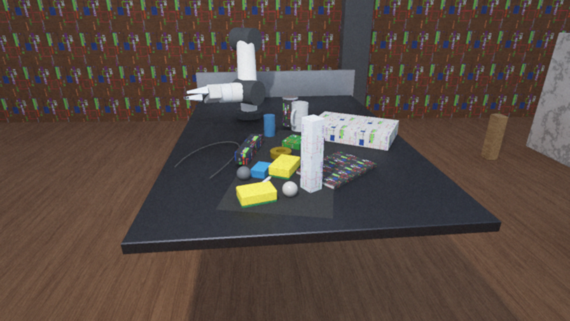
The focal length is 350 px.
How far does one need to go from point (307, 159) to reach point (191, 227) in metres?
0.333

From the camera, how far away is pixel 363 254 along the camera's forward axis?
1956mm

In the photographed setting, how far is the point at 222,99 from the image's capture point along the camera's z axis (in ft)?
4.255

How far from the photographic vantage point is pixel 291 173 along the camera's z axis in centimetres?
101.1

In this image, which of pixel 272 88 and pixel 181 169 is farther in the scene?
pixel 272 88

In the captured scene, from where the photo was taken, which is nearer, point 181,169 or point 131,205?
point 181,169

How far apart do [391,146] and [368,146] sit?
0.279 feet

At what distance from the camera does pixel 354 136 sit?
4.087 feet

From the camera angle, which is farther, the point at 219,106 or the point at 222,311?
the point at 219,106

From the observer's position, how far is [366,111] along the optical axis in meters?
1.670

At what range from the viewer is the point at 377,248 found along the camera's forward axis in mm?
2008

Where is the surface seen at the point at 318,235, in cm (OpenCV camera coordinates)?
(7.5, 16.7, 77.2)

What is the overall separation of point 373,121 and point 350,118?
0.302 feet

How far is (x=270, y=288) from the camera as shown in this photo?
171.7 cm

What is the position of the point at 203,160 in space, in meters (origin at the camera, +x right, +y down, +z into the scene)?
(-0.267, -0.001, 1.138)

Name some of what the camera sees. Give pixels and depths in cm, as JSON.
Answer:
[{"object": "box", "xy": [292, 142], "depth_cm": 122.2}, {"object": "ball", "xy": [243, 173], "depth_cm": 97.9}, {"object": "book", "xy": [342, 169], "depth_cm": 104.7}]

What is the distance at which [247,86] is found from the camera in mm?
1300

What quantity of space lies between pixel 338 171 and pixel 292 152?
0.724 feet
